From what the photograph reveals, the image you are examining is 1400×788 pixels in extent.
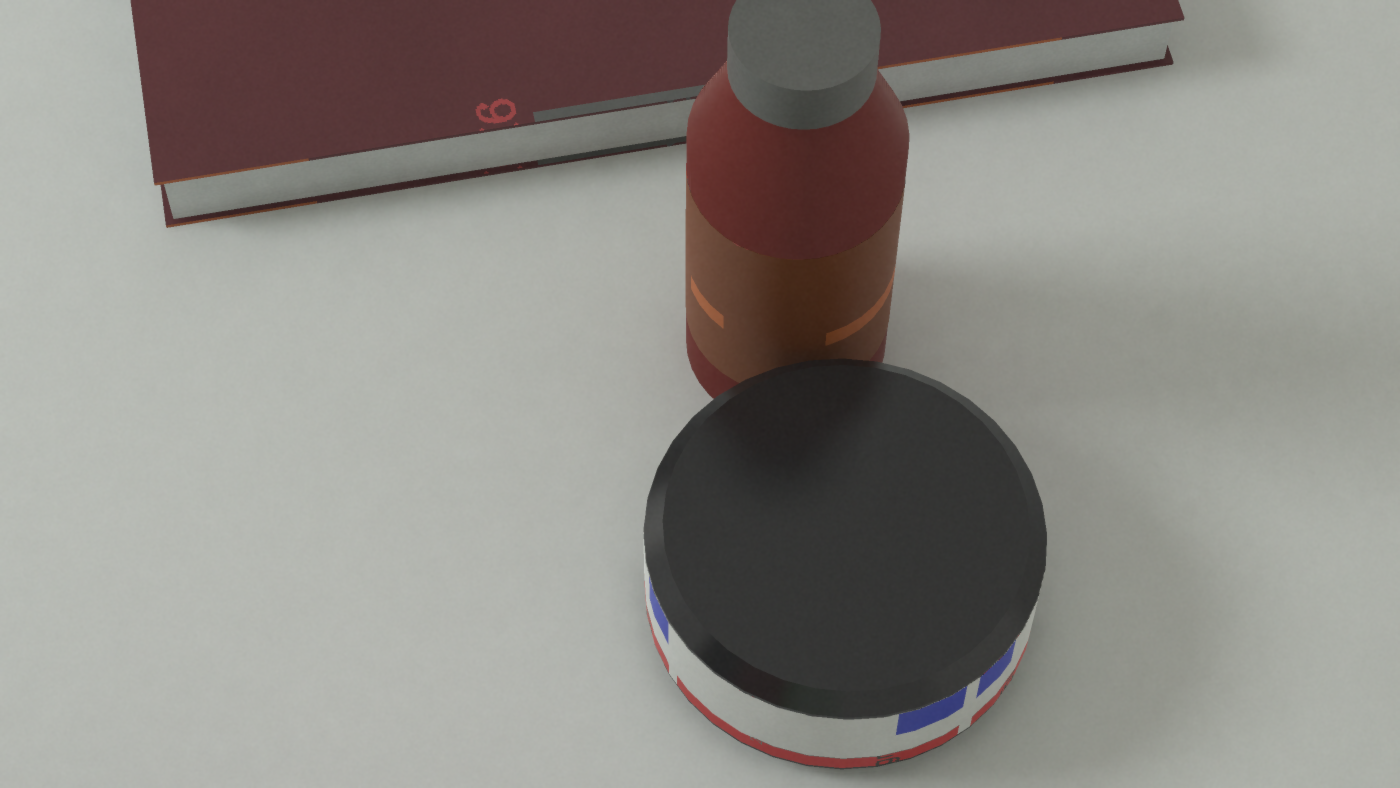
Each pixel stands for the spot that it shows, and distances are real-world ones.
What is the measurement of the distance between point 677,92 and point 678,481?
0.11 metres

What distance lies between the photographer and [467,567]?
0.64 metres

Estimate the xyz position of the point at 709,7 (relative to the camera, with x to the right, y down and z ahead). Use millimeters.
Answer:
(2, -93, 692)

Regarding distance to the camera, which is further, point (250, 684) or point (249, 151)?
point (249, 151)

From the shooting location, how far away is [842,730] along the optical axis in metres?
0.59

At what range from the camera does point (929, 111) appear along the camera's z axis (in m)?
0.70

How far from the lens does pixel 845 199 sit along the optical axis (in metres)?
0.58

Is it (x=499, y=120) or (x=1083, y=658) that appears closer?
(x=1083, y=658)

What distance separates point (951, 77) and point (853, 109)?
0.13m

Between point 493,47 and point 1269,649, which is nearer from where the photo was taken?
point 1269,649

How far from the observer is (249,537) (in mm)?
641

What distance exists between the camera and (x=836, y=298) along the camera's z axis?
2.006 feet

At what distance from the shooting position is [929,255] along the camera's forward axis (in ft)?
2.23

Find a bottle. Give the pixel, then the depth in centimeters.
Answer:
[792, 193], 58.0 centimeters

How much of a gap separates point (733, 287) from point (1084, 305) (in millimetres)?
102

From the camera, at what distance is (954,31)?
689mm

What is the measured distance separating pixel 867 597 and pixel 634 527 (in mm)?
69

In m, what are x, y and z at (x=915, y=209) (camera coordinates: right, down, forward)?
(0.051, -0.044, 0.686)
